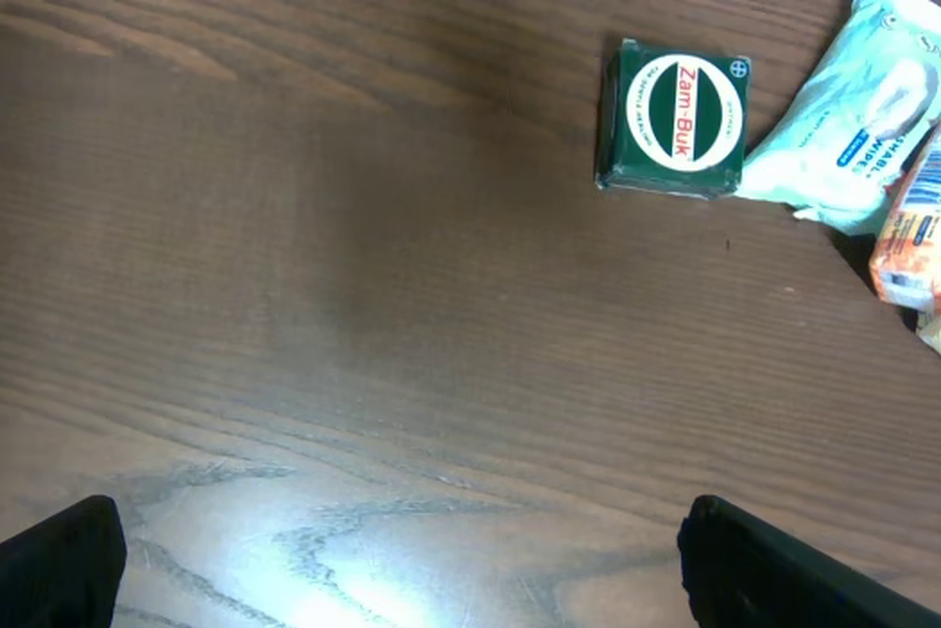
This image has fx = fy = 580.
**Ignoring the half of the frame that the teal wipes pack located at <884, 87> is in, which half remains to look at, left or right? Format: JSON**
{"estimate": "left"}

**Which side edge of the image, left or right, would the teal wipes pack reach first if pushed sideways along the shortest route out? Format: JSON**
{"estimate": "right"}

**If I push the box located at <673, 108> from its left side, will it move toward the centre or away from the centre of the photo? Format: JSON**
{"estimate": "away from the centre"}

